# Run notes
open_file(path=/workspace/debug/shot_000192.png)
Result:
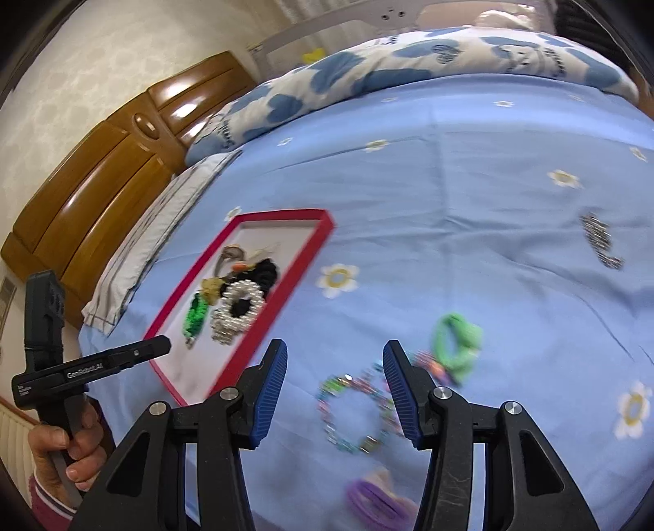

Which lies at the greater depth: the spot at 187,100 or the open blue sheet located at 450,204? the spot at 187,100
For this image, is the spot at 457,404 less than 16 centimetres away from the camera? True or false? true
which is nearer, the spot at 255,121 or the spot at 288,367 the spot at 288,367
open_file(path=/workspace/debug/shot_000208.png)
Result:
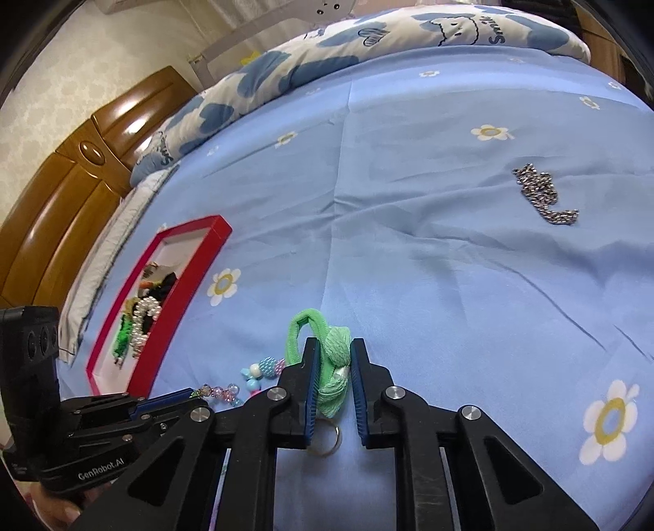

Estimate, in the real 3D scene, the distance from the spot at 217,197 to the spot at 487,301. 40.8 centimetres
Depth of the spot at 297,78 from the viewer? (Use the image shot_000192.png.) 69.1 centimetres
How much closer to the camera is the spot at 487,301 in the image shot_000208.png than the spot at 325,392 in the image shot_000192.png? 6.6 centimetres
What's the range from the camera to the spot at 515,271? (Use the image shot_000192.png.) 18.5 centimetres
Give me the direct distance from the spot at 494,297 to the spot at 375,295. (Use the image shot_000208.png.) 7.7 centimetres
